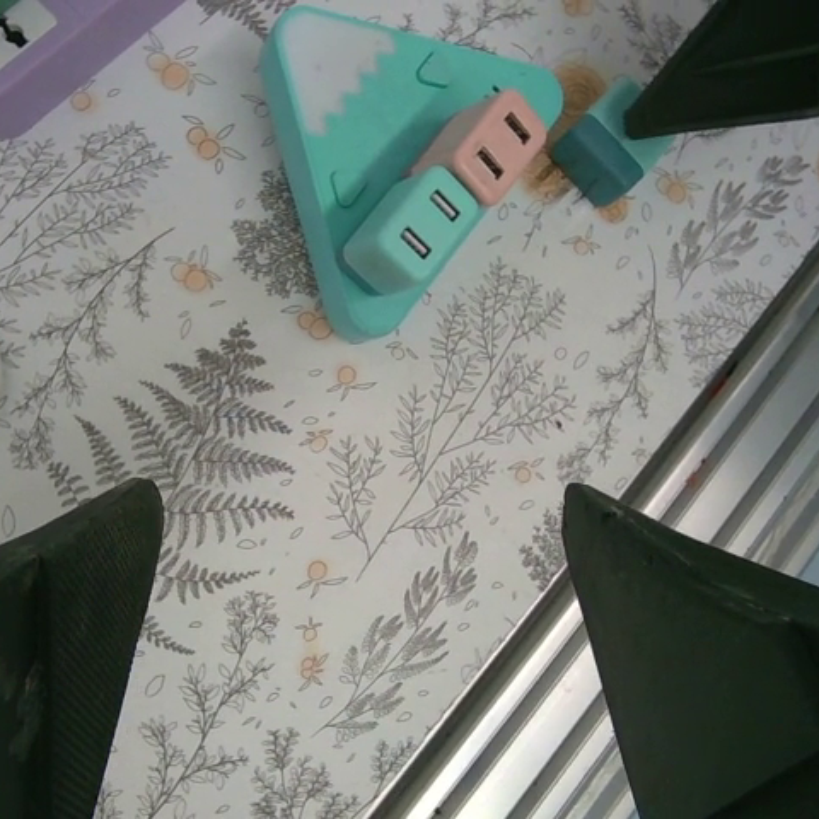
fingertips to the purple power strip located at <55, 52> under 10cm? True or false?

false

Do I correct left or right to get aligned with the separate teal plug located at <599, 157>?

right

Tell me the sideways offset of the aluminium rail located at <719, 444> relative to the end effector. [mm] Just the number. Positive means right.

185

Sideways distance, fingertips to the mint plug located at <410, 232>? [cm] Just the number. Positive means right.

1.7

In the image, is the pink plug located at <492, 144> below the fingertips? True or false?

false

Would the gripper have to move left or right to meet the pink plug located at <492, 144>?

right

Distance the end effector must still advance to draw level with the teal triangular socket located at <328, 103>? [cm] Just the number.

18.7

